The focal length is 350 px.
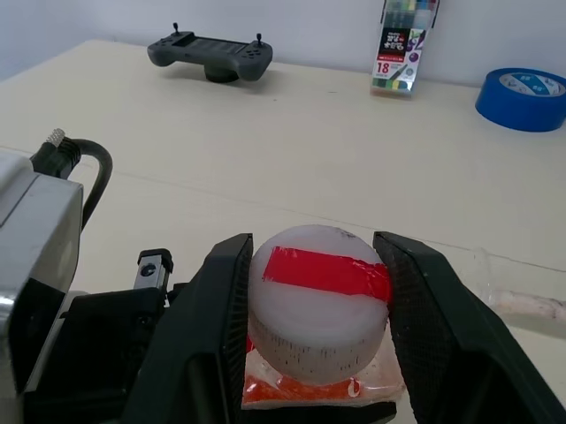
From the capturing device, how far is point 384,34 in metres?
0.533

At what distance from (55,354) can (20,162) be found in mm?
58

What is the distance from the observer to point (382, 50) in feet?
1.761

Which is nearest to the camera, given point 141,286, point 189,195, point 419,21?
point 141,286

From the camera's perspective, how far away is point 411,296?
0.074 meters

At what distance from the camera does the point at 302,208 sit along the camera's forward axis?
1.231 ft

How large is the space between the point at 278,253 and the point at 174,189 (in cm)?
33.7

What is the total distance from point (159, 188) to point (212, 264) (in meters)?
0.346

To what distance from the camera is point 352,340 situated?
0.076 m

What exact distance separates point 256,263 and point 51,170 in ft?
0.236

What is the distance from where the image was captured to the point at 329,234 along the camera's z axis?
0.297 feet

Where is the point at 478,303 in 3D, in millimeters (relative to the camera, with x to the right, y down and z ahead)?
(38, 17, 67)

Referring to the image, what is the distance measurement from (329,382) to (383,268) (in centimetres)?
3.0

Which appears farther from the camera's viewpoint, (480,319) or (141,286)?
(141,286)

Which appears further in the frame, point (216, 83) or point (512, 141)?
point (216, 83)

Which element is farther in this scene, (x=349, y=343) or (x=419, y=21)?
(x=419, y=21)

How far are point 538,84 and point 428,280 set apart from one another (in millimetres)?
604

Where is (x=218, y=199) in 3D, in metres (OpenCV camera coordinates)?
(-0.068, -0.015, 0.386)

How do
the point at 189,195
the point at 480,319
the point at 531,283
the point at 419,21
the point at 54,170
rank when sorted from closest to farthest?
the point at 480,319, the point at 54,170, the point at 531,283, the point at 189,195, the point at 419,21

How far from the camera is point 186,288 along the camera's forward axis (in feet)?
0.232

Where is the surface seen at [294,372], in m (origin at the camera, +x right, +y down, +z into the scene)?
(0.003, 0.037, 0.080)

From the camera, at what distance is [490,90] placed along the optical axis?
1.657 ft

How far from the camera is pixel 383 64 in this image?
541mm
